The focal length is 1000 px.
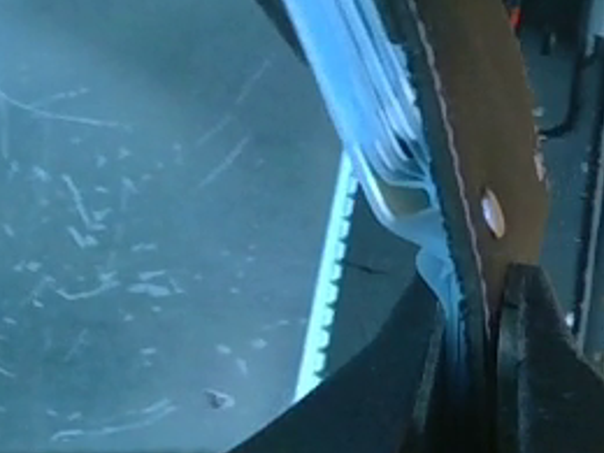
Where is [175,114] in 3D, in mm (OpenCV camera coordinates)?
(-65, -62, 571)

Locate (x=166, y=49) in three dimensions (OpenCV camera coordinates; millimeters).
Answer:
(-73, -100, 589)

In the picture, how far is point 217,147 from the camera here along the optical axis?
1.800 feet

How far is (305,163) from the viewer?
0.516 meters

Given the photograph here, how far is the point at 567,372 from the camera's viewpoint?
97 millimetres

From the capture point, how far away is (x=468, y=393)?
0.329ft

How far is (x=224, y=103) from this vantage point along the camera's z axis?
55.5cm

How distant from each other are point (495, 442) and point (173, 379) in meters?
0.441

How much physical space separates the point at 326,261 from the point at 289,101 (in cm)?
9.4

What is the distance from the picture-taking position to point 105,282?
0.561 metres

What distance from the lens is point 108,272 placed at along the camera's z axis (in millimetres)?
563

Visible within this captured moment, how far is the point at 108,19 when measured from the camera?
2.043 ft

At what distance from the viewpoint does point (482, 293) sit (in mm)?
113

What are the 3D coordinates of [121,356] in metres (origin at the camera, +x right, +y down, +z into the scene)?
(-0.086, 0.064, 0.540)
